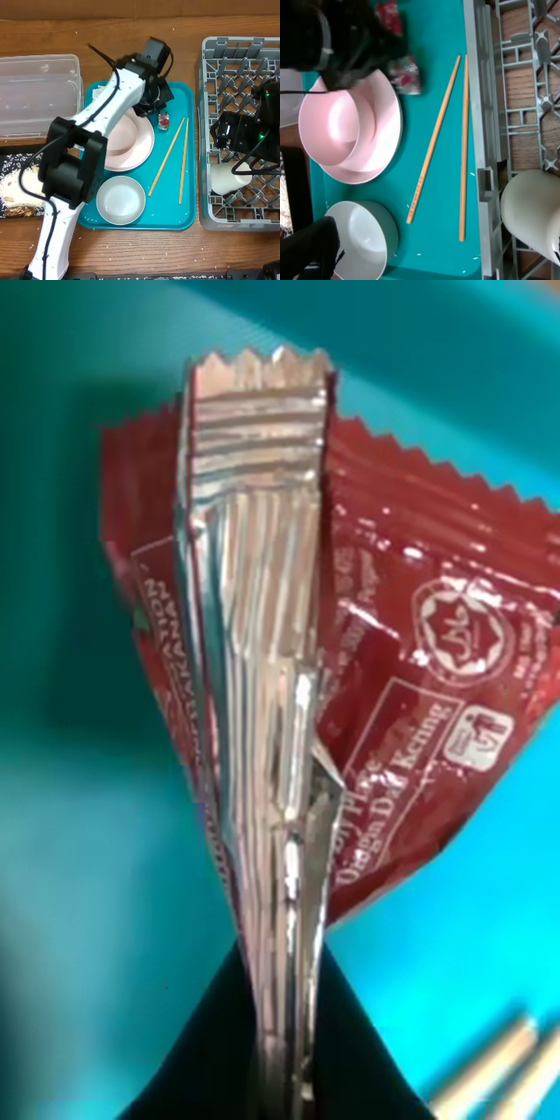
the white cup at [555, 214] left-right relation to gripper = right
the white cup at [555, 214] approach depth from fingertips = 2.8 inches
